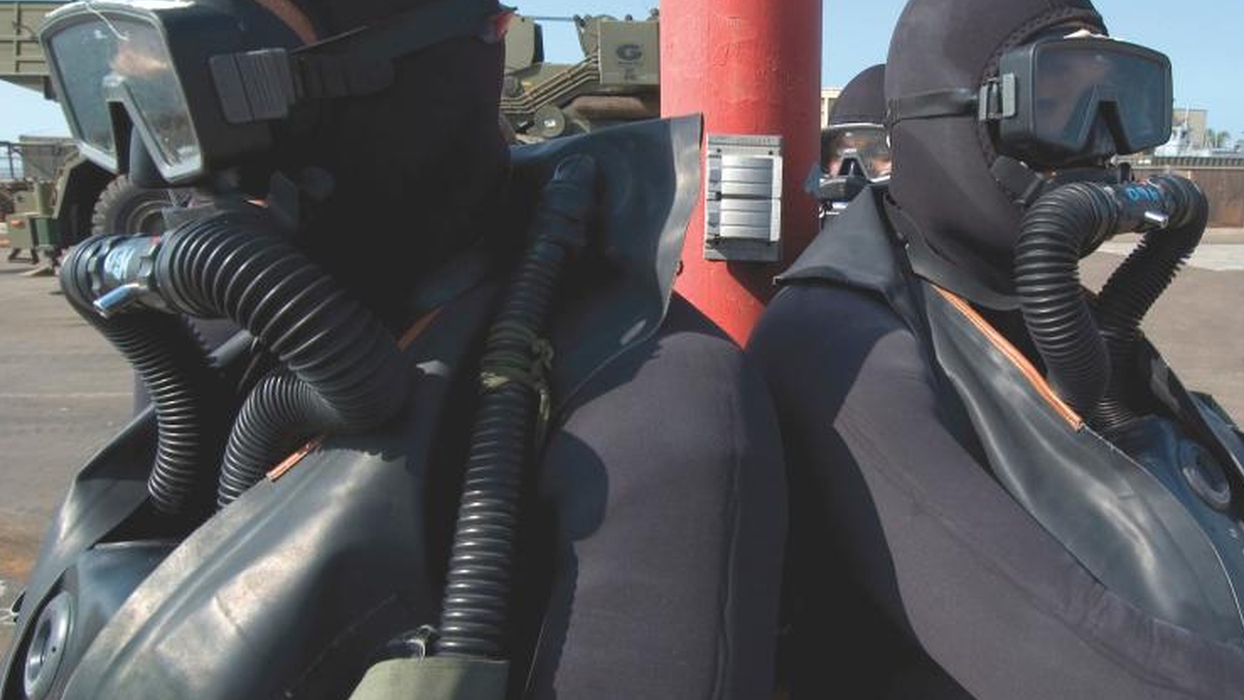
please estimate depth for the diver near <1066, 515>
931 mm, roughly.
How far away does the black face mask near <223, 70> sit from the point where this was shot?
Estimated at 700 mm.
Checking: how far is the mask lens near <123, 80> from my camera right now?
Its depth is about 721 mm.
